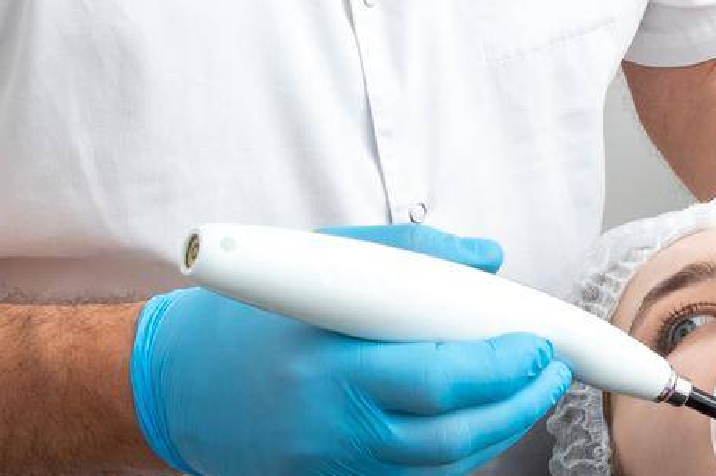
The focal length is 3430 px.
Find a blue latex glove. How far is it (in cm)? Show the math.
Position in the image: (332, 397)
Opposite edges: (132, 392), (571, 381)
Apparent size = √((571 - 132)² + (392 - 381)²) = 439 px
Real size ≈ 16.4 cm
Distance from the camera = focal length × real size / apparent size = 3430 × 16.4 / 439 = 128.1 cm
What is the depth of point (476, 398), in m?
1.280
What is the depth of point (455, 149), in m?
1.496
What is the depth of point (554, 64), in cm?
153.1
